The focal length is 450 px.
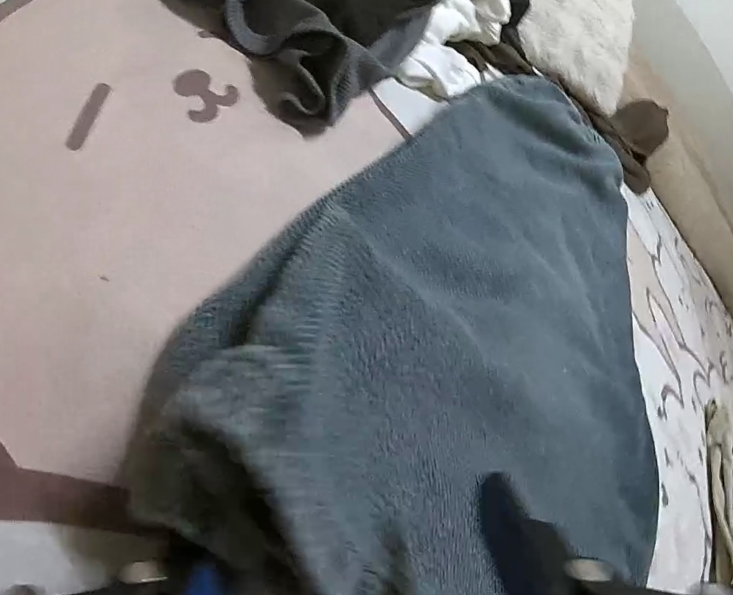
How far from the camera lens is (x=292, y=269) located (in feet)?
0.454

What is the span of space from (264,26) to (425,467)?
220mm

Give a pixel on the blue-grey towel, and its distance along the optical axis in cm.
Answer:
[443,305], 18.9 cm

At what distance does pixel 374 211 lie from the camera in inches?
7.48

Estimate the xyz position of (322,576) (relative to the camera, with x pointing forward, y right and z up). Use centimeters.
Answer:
(9.2, -1.1, -6.6)

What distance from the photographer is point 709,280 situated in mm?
1078

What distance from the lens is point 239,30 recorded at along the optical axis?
193 millimetres

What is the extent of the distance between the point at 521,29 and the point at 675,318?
53.4cm

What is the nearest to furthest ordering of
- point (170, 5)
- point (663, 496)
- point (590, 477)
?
point (170, 5)
point (590, 477)
point (663, 496)

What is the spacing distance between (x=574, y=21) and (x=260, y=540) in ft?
2.968

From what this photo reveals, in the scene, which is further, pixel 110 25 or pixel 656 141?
pixel 656 141

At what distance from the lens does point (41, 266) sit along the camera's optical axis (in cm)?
9.7

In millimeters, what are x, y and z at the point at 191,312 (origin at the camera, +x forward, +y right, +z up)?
(122, -50, -3)

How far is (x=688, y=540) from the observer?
0.332m

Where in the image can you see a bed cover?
(1, 246)

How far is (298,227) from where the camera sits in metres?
0.161

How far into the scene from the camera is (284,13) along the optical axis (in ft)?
0.655

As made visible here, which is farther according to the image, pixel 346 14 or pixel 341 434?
pixel 346 14

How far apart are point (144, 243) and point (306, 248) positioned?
0.170 ft
